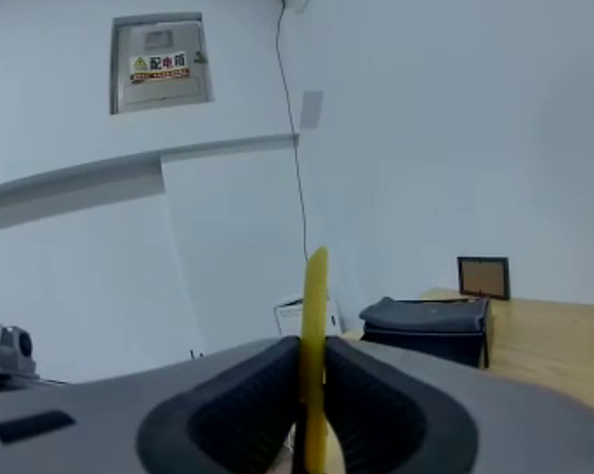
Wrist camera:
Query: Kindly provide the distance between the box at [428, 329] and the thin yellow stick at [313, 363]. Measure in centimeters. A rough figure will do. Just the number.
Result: 42
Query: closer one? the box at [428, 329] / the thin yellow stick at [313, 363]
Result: thin yellow stick
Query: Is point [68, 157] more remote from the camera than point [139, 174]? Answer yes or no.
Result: no
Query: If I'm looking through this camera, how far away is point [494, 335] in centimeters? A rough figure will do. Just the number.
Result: 45
